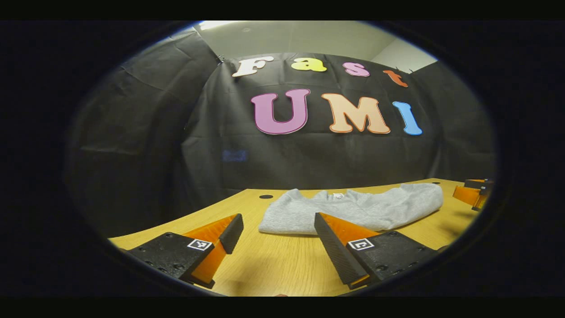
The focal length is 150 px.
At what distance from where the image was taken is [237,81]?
0.780 meters

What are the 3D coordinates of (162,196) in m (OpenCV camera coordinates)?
(-0.645, 0.220, 0.544)

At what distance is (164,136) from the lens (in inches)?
22.18

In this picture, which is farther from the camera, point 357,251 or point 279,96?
point 279,96

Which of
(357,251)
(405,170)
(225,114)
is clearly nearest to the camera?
(357,251)

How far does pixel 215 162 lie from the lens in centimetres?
72.0

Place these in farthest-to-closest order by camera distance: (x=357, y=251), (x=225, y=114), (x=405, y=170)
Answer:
(x=225, y=114), (x=405, y=170), (x=357, y=251)

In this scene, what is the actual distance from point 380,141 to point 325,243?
2.398ft

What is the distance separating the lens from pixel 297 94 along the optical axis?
747 millimetres

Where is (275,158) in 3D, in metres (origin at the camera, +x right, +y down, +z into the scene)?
(-0.038, -0.006, 0.740)

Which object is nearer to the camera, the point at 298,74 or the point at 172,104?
the point at 172,104

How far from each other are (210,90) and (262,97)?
379 millimetres

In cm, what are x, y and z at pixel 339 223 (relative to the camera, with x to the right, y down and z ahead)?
(5.3, 6.7, 11.2)

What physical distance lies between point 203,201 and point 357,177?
840mm

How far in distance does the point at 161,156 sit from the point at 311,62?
1148 mm

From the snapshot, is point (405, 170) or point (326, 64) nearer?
point (405, 170)

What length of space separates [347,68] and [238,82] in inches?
29.77

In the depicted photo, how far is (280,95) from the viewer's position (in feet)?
2.494

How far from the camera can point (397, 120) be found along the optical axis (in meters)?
0.614

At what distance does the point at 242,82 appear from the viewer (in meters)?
0.774

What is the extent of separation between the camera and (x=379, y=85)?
0.671 meters

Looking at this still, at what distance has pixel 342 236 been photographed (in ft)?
0.293

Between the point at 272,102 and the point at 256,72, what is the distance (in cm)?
30.9
